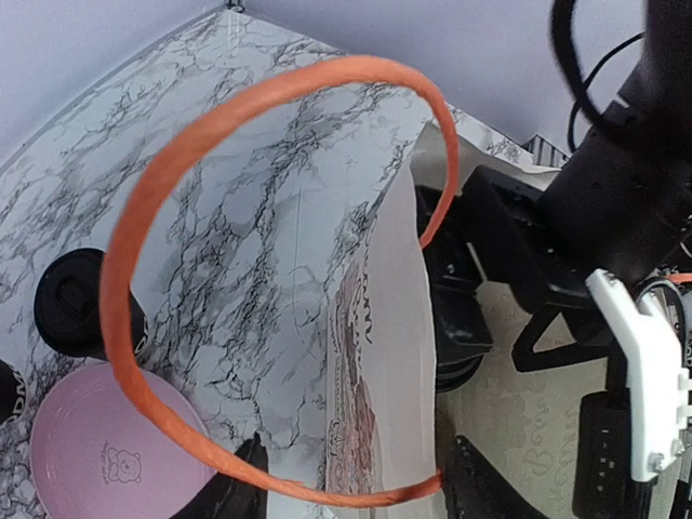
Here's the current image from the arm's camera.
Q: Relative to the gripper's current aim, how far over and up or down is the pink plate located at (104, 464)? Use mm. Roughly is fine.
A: left by 242 mm; down by 196 mm
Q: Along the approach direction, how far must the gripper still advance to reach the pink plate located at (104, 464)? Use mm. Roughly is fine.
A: approx. 95 mm
